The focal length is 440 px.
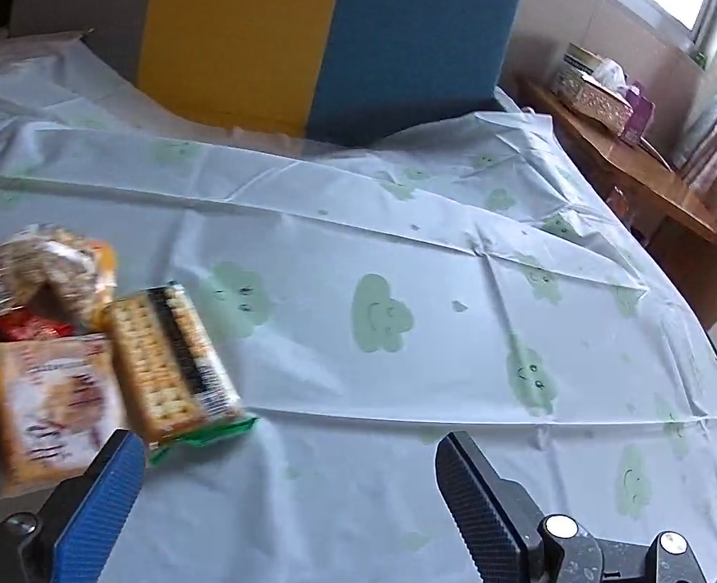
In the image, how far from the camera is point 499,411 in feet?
0.88

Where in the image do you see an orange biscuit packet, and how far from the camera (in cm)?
(56, 408), 15.2 cm

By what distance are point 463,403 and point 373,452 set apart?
73mm

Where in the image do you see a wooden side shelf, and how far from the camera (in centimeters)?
[648,174], 82.4 centimeters

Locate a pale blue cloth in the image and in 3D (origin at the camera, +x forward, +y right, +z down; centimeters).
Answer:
[433,351], at (28.7, 5.0, 3.9)

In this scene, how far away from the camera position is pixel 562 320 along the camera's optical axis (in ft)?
1.18

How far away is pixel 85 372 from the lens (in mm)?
174

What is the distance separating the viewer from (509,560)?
67 millimetres

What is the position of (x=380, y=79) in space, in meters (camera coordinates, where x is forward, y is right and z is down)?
(0.802, 0.056, -0.423)

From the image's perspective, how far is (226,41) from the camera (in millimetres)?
732

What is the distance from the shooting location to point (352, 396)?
9.59 inches

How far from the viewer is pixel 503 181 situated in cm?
66.1

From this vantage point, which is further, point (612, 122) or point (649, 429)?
point (612, 122)

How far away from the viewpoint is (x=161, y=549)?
15.3 centimetres

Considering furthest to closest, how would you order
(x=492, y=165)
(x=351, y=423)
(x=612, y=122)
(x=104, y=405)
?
1. (x=612, y=122)
2. (x=492, y=165)
3. (x=351, y=423)
4. (x=104, y=405)

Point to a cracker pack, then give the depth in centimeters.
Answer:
(173, 358), 20.4 centimeters

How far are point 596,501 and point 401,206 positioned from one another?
293 mm

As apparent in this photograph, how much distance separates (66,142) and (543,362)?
1.496ft

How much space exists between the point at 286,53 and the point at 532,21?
2.390ft

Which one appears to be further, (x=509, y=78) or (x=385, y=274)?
(x=509, y=78)

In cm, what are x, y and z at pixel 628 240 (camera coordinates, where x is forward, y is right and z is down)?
(56.8, 41.4, -8.1)
